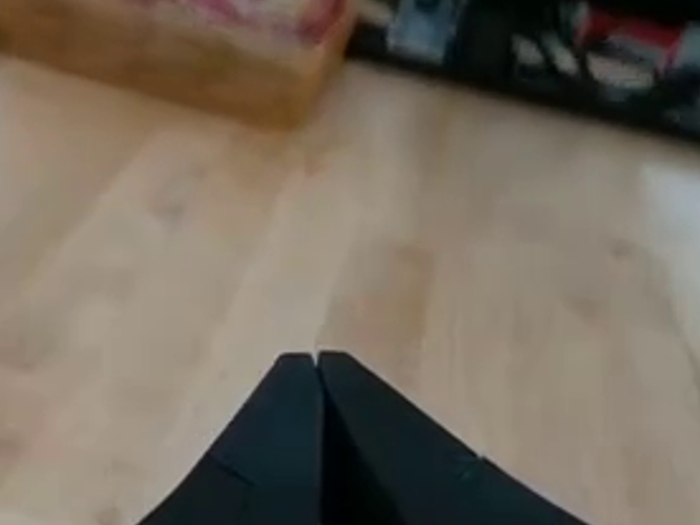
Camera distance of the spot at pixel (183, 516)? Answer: The camera is 6.4 cm from the spot at pixel (183, 516).
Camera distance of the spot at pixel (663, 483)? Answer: The camera is 37.0 cm from the spot at pixel (663, 483).
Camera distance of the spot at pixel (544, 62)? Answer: The camera is 74.2 cm from the spot at pixel (544, 62).
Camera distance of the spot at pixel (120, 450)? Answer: The camera is 30.7 cm from the spot at pixel (120, 450).
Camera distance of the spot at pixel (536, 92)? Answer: The camera is 71.3 cm from the spot at pixel (536, 92).
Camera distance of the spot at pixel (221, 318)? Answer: The camera is 38.7 cm from the spot at pixel (221, 318).
